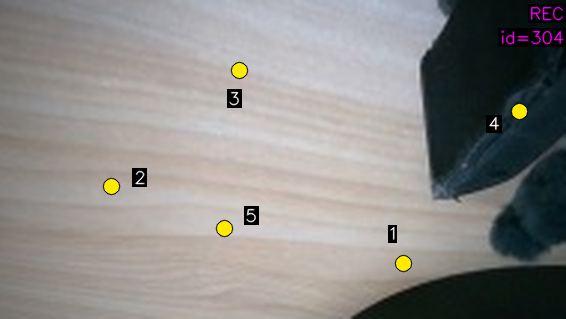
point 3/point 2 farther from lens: point 2
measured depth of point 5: 214 mm
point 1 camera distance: 229 mm
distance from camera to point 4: 75 mm
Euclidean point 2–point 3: 62 mm
